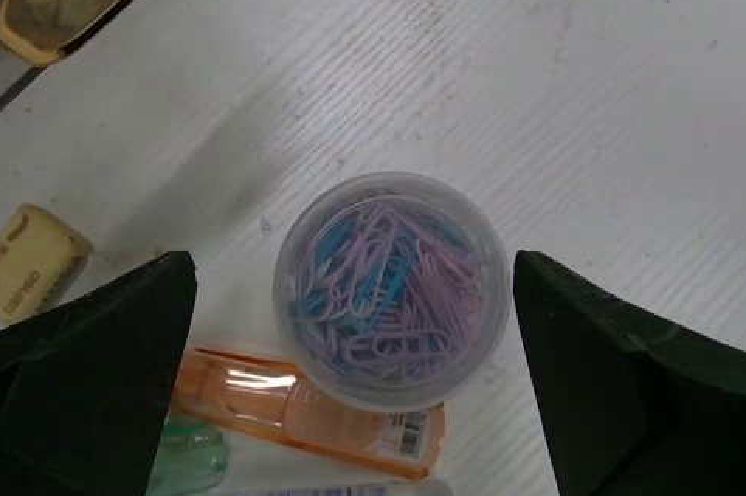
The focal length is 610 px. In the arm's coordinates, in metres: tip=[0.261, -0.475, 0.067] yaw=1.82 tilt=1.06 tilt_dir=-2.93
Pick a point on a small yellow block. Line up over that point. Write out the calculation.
Small yellow block: pixel (36, 254)
Spot straight below the gripper: (348, 265)
Offset right in the picture ≈ -0.094 m
Offset up in the picture ≈ 0.004 m
Picture right, in the arm's axes = (cos(yaw), sin(yaw)) = (cos(1.82), sin(1.82)) = (-0.247, 0.969)
Picture up, in the arm's axes = (-sin(yaw), cos(yaw)) = (-0.969, -0.247)
Move = offset right × picture right + offset up × picture up = -0.094 × (-0.247, 0.969) + 0.004 × (-0.969, -0.247) = (0.019, -0.092) m
Goal = tip + move = (0.261, -0.475) + (0.019, -0.092) = (0.280, -0.567) m
Distance to move = √(0.019² + (-0.092)²) = 0.094 m
Lined up to begin with (within 0.02 m)? 0.094 ≥ 0.02, so no
